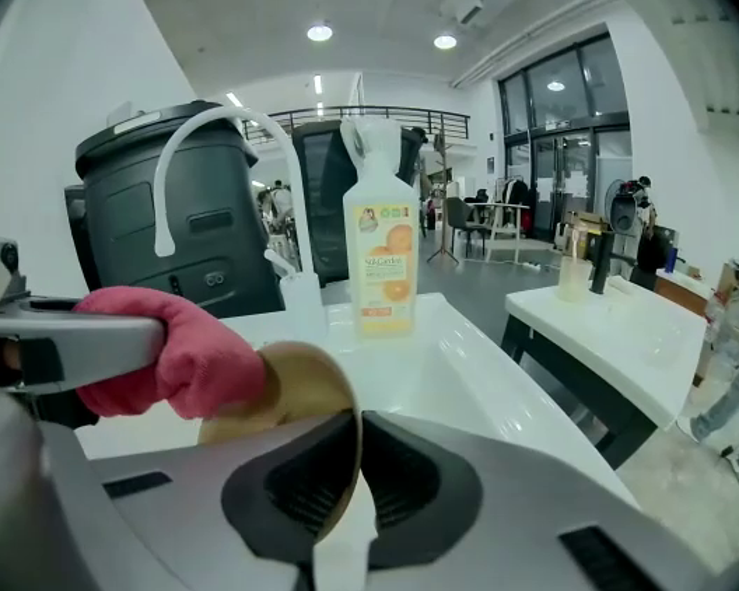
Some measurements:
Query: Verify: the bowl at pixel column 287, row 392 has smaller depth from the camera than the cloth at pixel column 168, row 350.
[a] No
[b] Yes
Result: a
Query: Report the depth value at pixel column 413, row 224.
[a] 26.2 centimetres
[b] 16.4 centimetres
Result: a
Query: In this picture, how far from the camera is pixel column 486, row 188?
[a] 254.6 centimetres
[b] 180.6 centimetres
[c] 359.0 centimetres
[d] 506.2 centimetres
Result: d
